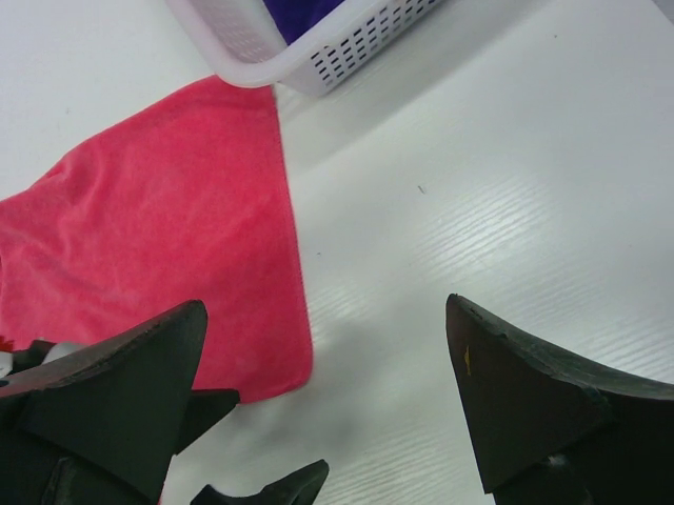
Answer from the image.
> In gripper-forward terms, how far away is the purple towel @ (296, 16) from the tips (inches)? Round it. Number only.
11
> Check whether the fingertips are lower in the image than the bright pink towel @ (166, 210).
yes
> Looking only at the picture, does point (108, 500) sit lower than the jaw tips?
yes
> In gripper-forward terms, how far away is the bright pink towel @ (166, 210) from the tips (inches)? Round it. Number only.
7
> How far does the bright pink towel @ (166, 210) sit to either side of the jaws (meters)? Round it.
0.14 left
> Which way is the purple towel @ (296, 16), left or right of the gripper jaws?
left
